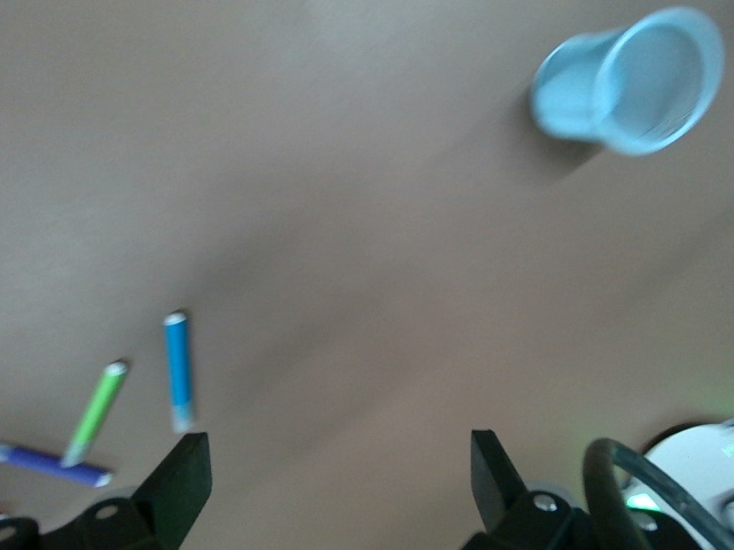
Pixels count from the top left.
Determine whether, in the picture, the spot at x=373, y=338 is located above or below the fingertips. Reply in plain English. The spot at x=373, y=338 appears above the fingertips in the picture.
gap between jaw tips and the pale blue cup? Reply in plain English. 38.8 centimetres, roughly.
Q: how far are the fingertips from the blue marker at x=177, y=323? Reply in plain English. 30.1 centimetres away.
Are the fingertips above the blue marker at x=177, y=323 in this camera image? No.
